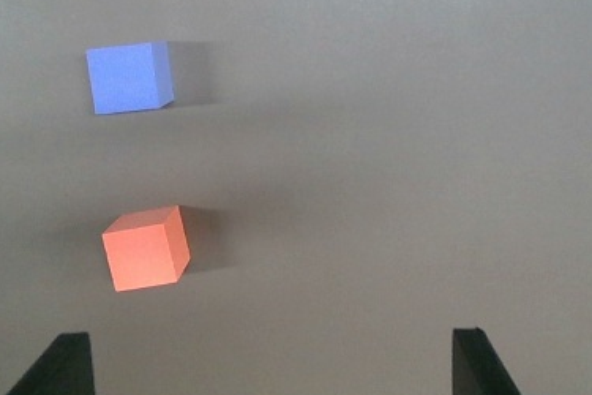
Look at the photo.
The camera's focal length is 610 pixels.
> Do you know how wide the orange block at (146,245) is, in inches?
3.2 inches.
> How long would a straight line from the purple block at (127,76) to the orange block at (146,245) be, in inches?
6.4 inches.
